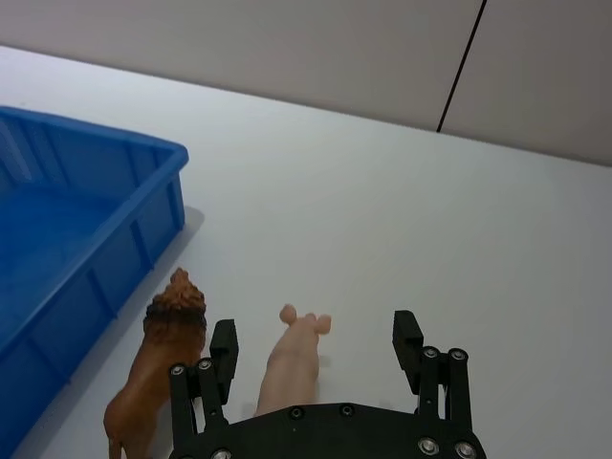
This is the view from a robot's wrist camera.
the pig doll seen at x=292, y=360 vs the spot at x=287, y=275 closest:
pig doll seen at x=292, y=360
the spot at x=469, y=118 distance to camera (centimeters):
48.4
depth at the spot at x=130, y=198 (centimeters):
24.5
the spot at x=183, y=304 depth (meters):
0.193
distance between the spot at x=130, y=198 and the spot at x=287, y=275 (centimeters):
12.8
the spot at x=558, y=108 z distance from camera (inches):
17.6
